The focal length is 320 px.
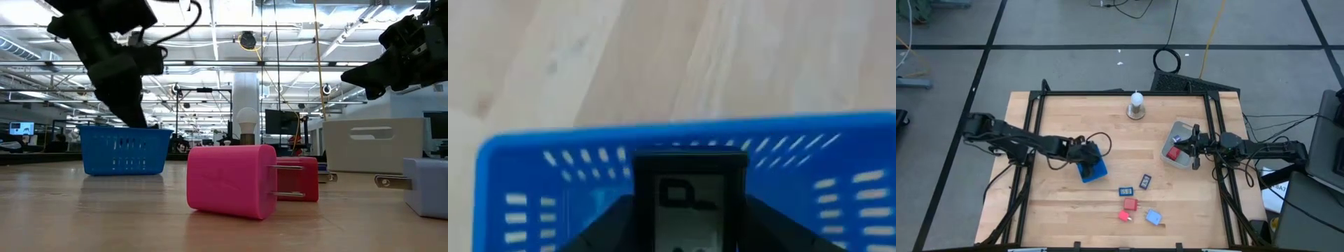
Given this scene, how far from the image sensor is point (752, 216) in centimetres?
8.7

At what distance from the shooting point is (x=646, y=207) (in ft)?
0.314

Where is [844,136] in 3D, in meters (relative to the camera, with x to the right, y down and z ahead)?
(0.064, 0.004, 0.122)

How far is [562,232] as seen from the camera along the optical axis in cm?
14.6

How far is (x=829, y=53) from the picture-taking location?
189 mm

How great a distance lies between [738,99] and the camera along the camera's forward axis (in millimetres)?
178

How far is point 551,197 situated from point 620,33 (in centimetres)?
9.9

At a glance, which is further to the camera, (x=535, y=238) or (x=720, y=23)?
(x=720, y=23)

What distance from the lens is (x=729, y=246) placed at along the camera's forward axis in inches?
3.85

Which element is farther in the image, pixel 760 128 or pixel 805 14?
pixel 805 14

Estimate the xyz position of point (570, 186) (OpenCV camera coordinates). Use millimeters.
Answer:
(-49, 29, 151)

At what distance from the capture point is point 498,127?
0.542 ft

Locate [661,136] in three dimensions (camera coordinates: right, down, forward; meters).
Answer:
(-0.004, 0.004, 0.110)

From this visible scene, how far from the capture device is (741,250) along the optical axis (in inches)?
3.61

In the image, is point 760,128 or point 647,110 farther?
point 647,110

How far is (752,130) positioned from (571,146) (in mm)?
62

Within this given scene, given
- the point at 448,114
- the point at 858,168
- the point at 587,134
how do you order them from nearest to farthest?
1. the point at 587,134
2. the point at 858,168
3. the point at 448,114

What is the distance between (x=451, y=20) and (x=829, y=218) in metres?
0.229

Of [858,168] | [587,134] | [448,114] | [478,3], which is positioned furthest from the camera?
[478,3]

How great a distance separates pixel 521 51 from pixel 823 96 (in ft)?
0.555

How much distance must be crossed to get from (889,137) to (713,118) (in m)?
0.079

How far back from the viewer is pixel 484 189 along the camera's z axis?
97mm

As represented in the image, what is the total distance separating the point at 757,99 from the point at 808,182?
0.165 ft
